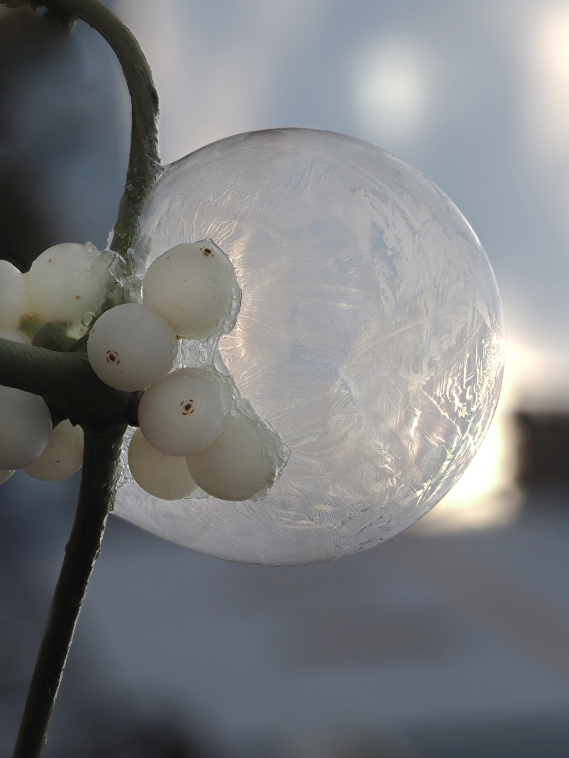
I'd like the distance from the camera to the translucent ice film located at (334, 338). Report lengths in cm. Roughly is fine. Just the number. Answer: 12
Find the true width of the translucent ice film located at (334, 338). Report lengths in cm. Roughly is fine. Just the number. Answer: 5
